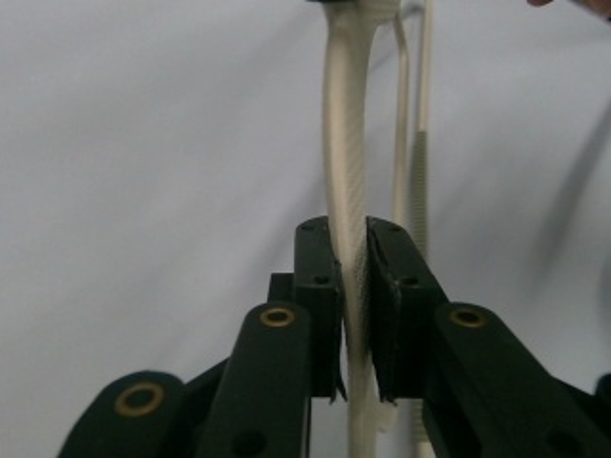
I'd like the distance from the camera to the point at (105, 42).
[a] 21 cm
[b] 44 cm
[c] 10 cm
[a] 21 cm
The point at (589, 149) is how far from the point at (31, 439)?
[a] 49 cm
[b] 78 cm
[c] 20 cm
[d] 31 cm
[d] 31 cm
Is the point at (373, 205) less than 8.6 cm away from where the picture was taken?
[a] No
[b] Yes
[a] No
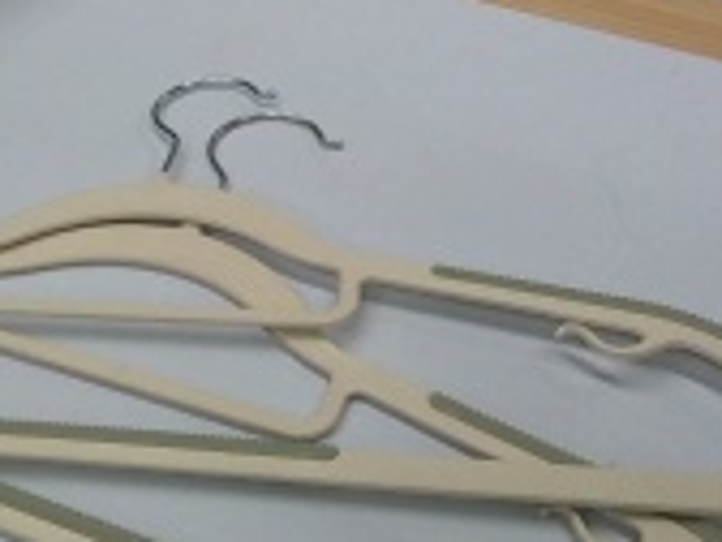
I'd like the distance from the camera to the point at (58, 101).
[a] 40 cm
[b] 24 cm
[a] 40 cm
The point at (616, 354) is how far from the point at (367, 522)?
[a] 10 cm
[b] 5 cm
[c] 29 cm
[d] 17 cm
[a] 10 cm
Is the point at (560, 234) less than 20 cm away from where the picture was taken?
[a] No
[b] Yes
[a] No
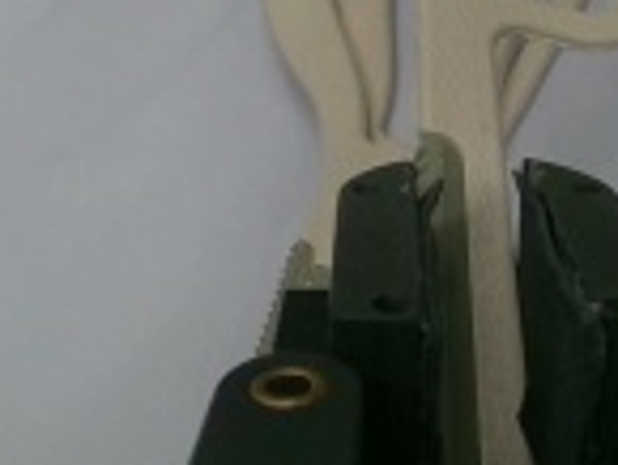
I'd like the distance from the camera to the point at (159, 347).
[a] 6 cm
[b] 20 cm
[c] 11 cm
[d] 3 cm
[b] 20 cm
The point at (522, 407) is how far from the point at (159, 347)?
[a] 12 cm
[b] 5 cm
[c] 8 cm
[a] 12 cm
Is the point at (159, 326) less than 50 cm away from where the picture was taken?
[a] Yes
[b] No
[a] Yes
